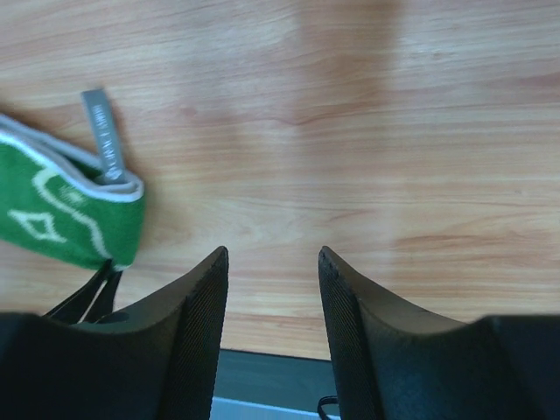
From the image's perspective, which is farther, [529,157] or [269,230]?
[269,230]

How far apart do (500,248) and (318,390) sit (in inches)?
10.00

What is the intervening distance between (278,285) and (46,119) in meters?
0.20

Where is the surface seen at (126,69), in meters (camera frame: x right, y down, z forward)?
(-0.080, -0.074, 0.179)

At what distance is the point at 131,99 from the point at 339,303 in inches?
6.29

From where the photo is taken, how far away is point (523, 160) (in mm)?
164

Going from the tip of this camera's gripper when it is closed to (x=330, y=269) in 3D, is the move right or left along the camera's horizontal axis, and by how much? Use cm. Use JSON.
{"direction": "right", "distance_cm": 2.1}

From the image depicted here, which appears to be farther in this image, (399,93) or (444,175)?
(444,175)

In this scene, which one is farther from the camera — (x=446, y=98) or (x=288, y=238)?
(x=288, y=238)

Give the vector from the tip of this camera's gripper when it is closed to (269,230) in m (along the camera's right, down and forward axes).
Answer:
(-0.003, -0.005, 0.084)

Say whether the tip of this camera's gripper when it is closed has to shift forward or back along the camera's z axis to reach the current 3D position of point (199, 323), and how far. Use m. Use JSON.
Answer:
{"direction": "back", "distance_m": 0.052}

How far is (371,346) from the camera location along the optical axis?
7.2 centimetres

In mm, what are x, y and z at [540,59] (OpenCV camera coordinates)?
(108, -61, 137)

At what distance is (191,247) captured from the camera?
262 millimetres

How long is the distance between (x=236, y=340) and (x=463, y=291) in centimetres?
21.6

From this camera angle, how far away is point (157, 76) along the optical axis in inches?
6.99

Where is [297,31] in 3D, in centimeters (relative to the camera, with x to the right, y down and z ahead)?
(1.0, -7.9, 15.0)

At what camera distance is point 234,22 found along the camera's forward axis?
0.501 feet

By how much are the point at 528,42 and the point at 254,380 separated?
1.260 ft

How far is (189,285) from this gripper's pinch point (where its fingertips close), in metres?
0.06

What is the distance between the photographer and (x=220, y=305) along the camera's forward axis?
13.1cm

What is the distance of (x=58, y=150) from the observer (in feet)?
0.71

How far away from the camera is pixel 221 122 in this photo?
18.7cm

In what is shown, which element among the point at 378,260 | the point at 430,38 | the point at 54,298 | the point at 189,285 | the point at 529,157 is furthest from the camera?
the point at 54,298

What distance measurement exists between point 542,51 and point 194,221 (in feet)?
0.69

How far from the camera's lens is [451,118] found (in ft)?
0.52

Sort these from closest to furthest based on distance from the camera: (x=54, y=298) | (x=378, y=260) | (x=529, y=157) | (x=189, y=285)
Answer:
1. (x=189, y=285)
2. (x=529, y=157)
3. (x=378, y=260)
4. (x=54, y=298)
